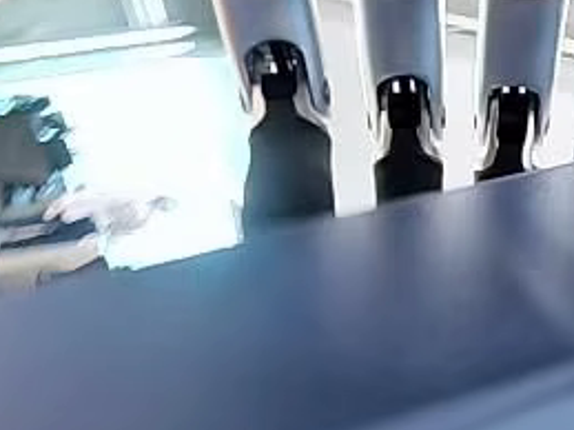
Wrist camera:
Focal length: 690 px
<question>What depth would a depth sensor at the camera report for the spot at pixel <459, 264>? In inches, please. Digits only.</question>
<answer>3.5</answer>
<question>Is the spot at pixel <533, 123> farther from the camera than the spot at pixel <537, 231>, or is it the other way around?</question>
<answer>spot at pixel <533, 123></answer>
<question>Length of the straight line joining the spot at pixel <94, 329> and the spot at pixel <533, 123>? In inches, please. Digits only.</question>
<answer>3.9</answer>
